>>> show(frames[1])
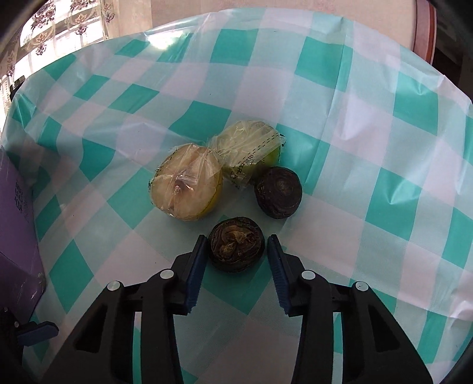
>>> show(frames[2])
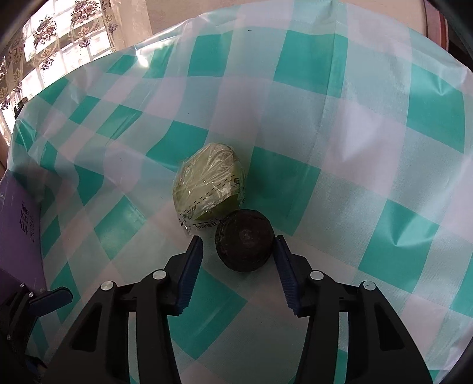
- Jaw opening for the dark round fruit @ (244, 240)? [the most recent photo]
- ~37 mm.
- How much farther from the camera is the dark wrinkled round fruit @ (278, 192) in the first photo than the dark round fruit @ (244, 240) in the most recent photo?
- 24 mm.
